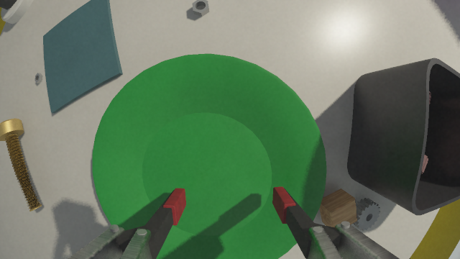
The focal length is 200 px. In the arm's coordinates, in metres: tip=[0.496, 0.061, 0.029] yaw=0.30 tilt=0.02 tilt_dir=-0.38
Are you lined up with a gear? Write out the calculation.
Gear: at (364, 211)
Where the gripper would land: (228, 188)
Error right in the image ≈ 0.128 m
Error up in the image ≈ -0.031 m
Image right, in the arm's axes = (cos(yaw), sin(yaw)) = (cos(0.30), sin(0.30)) = (0.955, 0.296)
Image up, in the arm's axes = (-sin(yaw), cos(yaw)) = (-0.296, 0.955)
Move = error right × image right + error up × image up = 0.128 × (0.955, 0.296) + (-0.031) × (-0.296, 0.955) = (0.131, 0.008) m
New position = tip + move = (0.496, 0.061) + (0.131, 0.008) = (0.627, 0.069) m
Length of the move = √(0.131² + 0.008²) = 0.131 m
Lined up (within 0.02 m)? 0.131 ≥ 0.02, so no
